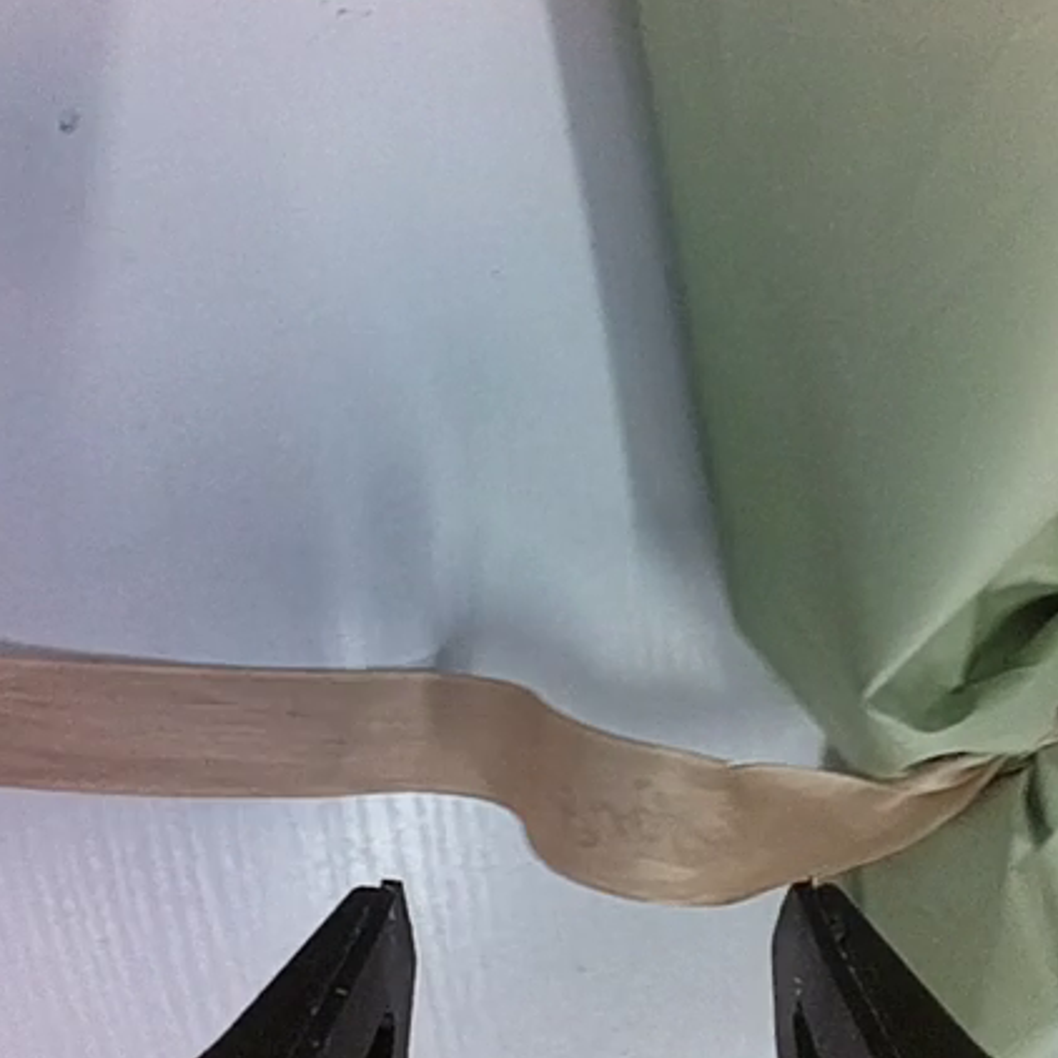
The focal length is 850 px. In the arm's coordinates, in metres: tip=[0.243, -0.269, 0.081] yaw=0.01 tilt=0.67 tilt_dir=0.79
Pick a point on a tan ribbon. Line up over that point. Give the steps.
Tan ribbon: pixel (635, 818)
Where the gripper would land: (411, 745)
Gap right in the image ≈ 0.027 m
Gap up in the image ≈ -0.005 m
Image right, in the arm's axes = (cos(yaw), sin(yaw)) = (cos(0.01), sin(0.01)) = (1.000, 0.010)
Image up, in the arm's axes = (-sin(yaw), cos(yaw)) = (-0.010, 1.000)
Move = gap right × image right + gap up × image up = 0.027 × (1.000, 0.010) + (-0.005) × (-0.010, 1.000) = (0.027, -0.005) m
Goal = tip + move = (0.243, -0.269) + (0.027, -0.005) = (0.270, -0.274) m
Length of the move = √(0.027² + (-0.005)²) = 0.027 m
Lined up already (within 0.02 m)? 0.027 ≥ 0.02, so no
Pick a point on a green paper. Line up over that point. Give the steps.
Green paper: pixel (1041, 452)
Where the gripper would land: (411, 745)
Gap right in the image ≈ 0.078 m
Gap up in the image ≈ 0.057 m
Image right, in the arm's axes = (cos(yaw), sin(yaw)) = (cos(0.01), sin(0.01)) = (1.000, 0.010)
Image up, in the arm's axes = (-sin(yaw), cos(yaw)) = (-0.010, 1.000)
Move = gap right × image right + gap up × image up = 0.078 × (1.000, 0.010) + 0.057 × (-0.010, 1.000) = (0.077, 0.058) m
Goal = tip + move = (0.243, -0.269) + (0.077, 0.058) = (0.320, -0.211) m
Length of the move = √(0.077² + 0.058²) = 0.096 m
Lined up already (within 0.02 m)? 0.096 ≥ 0.02, so no
